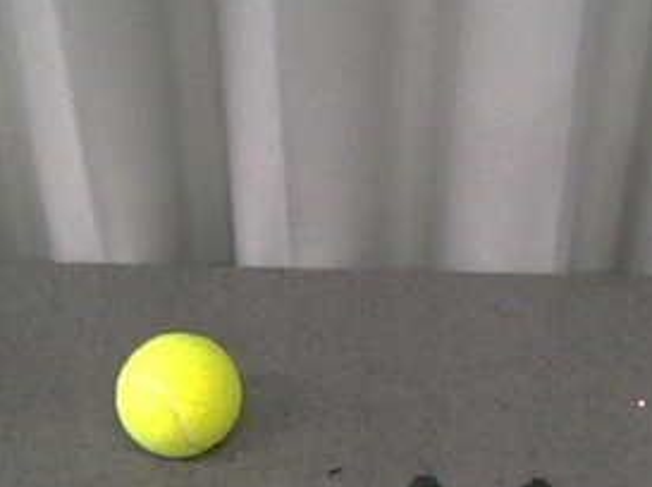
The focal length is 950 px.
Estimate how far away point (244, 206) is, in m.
0.701
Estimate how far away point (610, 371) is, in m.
0.605
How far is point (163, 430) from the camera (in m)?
0.498
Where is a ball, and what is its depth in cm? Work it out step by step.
Position in the image: (180, 385)
Opposite edges: (135, 438), (223, 350)
Apparent size = sqrt((223 - 135)^2 + (438 - 350)^2) = 124 px
Actual size: about 6.5 cm
Distance from the camera = focal length * actual size / apparent size = 950 * 6.5 / 124 = 49.8 cm
